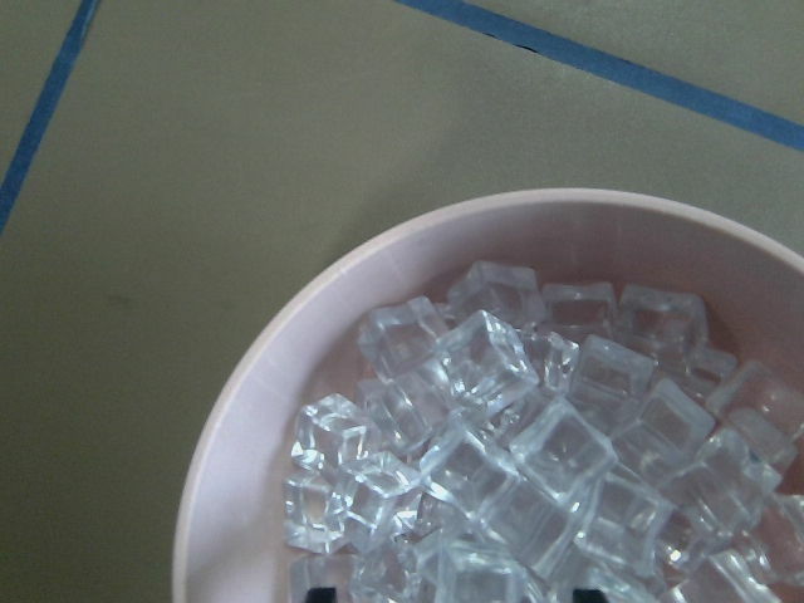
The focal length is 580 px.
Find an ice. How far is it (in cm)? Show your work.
Position in the image: (500, 289)
Edge pixels: (450, 287), (540, 299)
Apparent size = √((540 - 450)² + (299 - 287)²) = 91 px
Physical size ≈ 3.1 cm
Distance = focal length × physical size / apparent size = 580 × 3.1 / 91 = 19.8 cm
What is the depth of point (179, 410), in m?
0.26
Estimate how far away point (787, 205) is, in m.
0.24
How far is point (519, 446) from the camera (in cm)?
18.2
